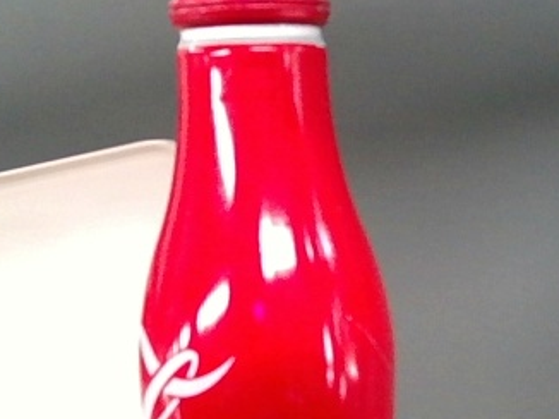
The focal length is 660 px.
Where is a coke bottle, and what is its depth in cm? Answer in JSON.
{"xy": [266, 346], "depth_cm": 10.2}
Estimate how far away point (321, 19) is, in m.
0.108
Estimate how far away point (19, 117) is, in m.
0.431
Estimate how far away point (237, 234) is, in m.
0.102
